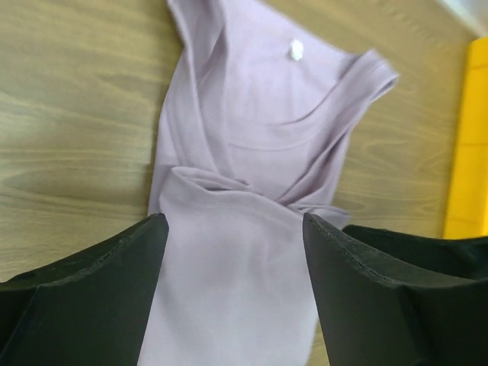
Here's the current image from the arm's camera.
Prompt: my fingertips and the cloth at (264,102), less than 9.3 in apart?
Response: Yes.

